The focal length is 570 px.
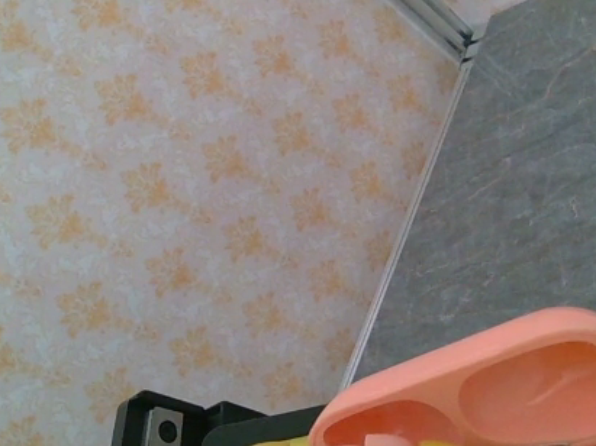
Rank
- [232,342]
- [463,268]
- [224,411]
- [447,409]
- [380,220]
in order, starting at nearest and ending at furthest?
[447,409] → [224,411] → [463,268] → [232,342] → [380,220]

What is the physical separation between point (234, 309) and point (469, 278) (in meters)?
0.276

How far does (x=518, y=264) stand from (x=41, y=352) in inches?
18.59

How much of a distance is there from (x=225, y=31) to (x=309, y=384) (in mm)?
439

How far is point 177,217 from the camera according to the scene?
645 mm

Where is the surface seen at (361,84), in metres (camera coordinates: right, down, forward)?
(0.086, -0.184, 0.763)

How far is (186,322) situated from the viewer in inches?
25.46

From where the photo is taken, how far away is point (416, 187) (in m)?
0.724

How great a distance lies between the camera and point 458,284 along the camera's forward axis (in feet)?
1.855

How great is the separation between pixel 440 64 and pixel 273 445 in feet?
2.675

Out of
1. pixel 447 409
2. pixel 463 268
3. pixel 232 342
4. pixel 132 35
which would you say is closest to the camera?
pixel 447 409

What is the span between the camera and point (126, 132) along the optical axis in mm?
624

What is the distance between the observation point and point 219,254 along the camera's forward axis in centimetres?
66.6

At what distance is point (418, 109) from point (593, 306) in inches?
17.69

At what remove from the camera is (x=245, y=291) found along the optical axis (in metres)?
0.680

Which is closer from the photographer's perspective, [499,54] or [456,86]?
[499,54]

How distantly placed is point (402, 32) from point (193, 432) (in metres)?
0.730

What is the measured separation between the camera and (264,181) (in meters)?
0.695

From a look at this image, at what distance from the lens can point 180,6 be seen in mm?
654

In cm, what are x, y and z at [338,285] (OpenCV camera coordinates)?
(5.4, 8.3, 73.9)

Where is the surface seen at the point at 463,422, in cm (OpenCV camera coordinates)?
(2.7, 3.2, 8.8)

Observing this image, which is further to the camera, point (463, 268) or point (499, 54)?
point (499, 54)

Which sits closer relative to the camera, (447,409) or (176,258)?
(447,409)
